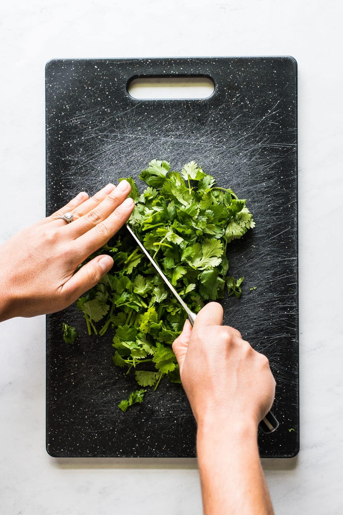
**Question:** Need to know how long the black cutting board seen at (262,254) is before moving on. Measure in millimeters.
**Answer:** 438mm

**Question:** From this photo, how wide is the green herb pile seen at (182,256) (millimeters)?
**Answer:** 146mm

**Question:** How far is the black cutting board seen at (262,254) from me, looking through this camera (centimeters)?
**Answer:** 62.2cm

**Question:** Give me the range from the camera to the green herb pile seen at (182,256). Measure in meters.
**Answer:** 0.578m

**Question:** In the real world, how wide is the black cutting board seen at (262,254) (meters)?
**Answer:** 0.278m

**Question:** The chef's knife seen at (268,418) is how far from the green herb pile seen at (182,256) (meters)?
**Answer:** 0.177m

